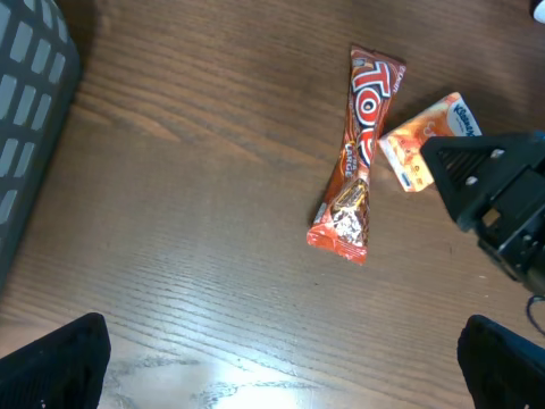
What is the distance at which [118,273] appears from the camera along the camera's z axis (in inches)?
12.72

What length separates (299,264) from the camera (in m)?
0.325

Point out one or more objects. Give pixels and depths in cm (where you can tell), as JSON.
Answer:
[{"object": "orange Kleenex tissue pack", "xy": [411, 149]}, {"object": "red-orange candy bar", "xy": [357, 153], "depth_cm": 30.6}]

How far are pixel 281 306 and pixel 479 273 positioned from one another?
0.182 meters

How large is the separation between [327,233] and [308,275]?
47mm

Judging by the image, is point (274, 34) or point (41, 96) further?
point (274, 34)

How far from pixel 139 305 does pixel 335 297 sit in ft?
0.565

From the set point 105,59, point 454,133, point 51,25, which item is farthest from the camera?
point 105,59

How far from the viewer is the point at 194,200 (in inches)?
12.73

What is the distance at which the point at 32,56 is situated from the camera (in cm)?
23.6

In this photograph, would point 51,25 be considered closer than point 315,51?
Yes

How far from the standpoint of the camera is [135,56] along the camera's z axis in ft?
1.055

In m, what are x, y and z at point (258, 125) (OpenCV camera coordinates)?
(-0.012, -0.069, 0.323)

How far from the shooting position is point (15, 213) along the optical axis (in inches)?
11.37

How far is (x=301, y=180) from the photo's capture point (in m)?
0.325

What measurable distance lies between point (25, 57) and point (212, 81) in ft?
0.453

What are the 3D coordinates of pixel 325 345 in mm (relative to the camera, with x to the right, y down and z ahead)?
(47, 126, 326)

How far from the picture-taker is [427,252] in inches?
12.86
